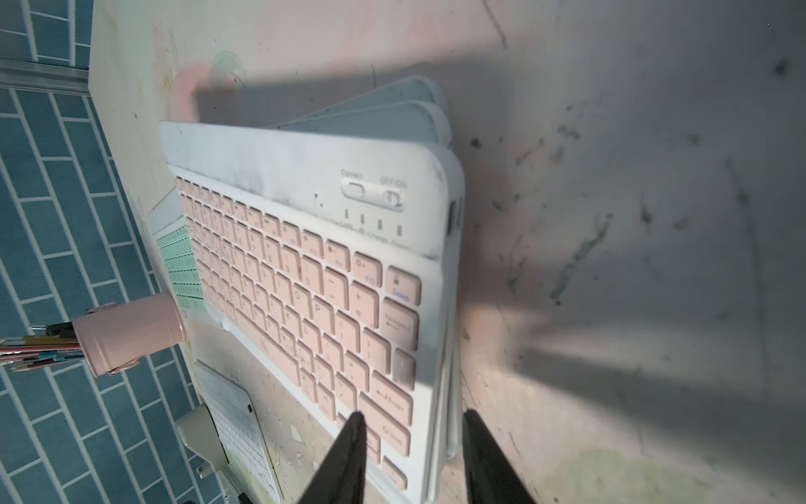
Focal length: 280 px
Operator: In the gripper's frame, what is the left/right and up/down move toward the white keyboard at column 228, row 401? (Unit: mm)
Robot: 252 left, 253 down
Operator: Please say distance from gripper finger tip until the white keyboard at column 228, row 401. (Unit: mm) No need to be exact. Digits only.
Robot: 413
